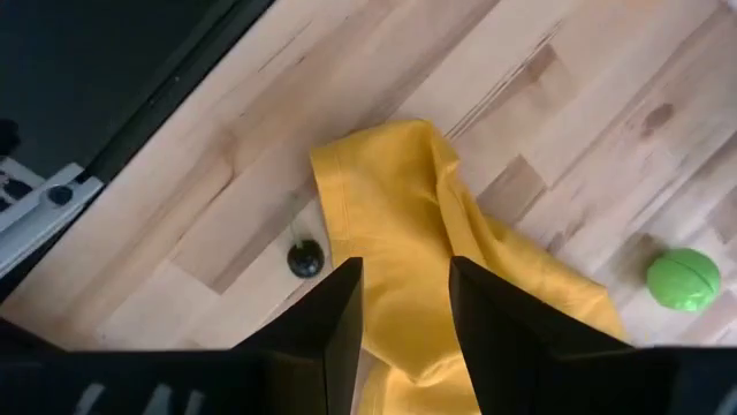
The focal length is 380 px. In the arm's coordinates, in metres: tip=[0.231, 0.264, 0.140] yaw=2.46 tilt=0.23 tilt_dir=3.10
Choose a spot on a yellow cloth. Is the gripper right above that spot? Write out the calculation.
Yellow cloth: pixel (405, 219)
Going straight down, the gripper lands at: (356, 194)
Offset right in the image ~ 0.034 m
Offset up in the image ~ -0.020 m
Image right, in the arm's axes = (cos(yaw), sin(yaw)) = (cos(2.46), sin(2.46)) = (-0.777, 0.630)
Image up, in the arm's axes = (-sin(yaw), cos(yaw)) = (-0.630, -0.777)
Move = offset right * image right + offset up * image up = 0.034 * (-0.777, 0.630) + (-0.020) * (-0.630, -0.777) = (-0.014, 0.037) m
Goal = tip + move = (0.231, 0.264) + (-0.014, 0.037) = (0.217, 0.301) m
Distance to move = sqrt((-0.014)**2 + 0.037**2) = 0.040 m
Lined up (within 0.02 m)? 0.040 >= 0.02, so no
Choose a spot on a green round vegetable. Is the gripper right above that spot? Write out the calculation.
Green round vegetable: pixel (682, 272)
Going straight down, the gripper lands at: (356, 194)
Offset right in the image ~ 0.263 m
Offset up in the image ~ -0.074 m
Image right, in the arm's axes = (cos(yaw), sin(yaw)) = (cos(2.46), sin(2.46)) = (-0.777, 0.630)
Image up, in the arm's axes = (-sin(yaw), cos(yaw)) = (-0.630, -0.777)
Move = offset right * image right + offset up * image up = 0.263 * (-0.777, 0.630) + (-0.074) * (-0.630, -0.777) = (-0.158, 0.223) m
Goal = tip + move = (0.231, 0.264) + (-0.158, 0.223) = (0.073, 0.487) m
Distance to move = sqrt((-0.158)**2 + 0.223**2) = 0.273 m
Lined up (within 0.02 m)? 0.273 >= 0.02, so no
